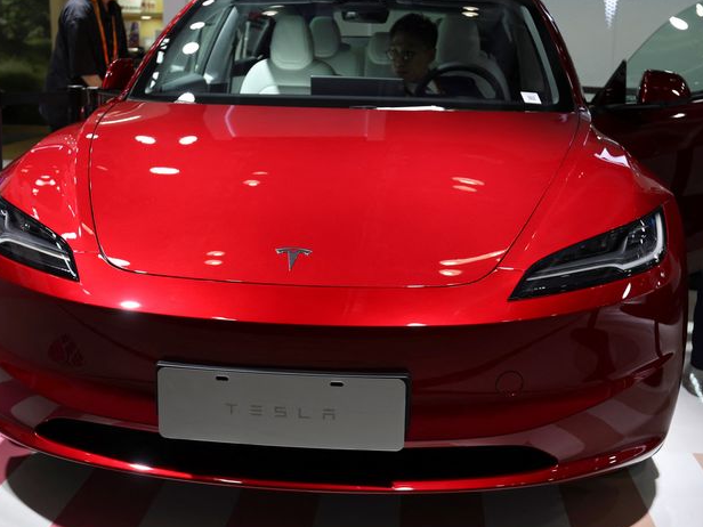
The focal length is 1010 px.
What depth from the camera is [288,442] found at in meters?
1.56

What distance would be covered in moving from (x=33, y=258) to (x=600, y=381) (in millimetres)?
958

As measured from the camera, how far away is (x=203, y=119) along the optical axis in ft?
7.21

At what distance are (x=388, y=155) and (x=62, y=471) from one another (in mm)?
935

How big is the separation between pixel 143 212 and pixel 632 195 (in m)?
0.87

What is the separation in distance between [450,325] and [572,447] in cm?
31

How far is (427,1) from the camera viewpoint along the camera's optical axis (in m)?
2.64

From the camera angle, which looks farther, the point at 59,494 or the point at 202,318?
the point at 59,494

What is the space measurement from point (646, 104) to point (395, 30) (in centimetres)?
67

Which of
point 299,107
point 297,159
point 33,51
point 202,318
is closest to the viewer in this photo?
point 202,318

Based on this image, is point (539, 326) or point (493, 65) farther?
point (493, 65)

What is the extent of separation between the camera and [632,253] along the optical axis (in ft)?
5.64

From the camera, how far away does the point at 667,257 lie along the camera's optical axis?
1.76 meters

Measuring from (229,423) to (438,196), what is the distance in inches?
22.1

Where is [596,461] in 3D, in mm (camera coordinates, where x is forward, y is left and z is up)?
(1672, -405, -328)

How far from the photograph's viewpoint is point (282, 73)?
8.60 ft

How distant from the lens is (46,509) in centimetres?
194

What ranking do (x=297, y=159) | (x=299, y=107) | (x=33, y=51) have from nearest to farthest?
(x=297, y=159)
(x=299, y=107)
(x=33, y=51)

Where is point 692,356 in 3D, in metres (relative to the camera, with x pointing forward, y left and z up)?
(2.67, -0.90, -0.25)

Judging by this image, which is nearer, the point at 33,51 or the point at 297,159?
the point at 297,159

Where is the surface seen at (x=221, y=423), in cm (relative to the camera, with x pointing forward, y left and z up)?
(156, 20, -25)

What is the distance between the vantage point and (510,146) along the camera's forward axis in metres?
2.03

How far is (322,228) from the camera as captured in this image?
67.5 inches
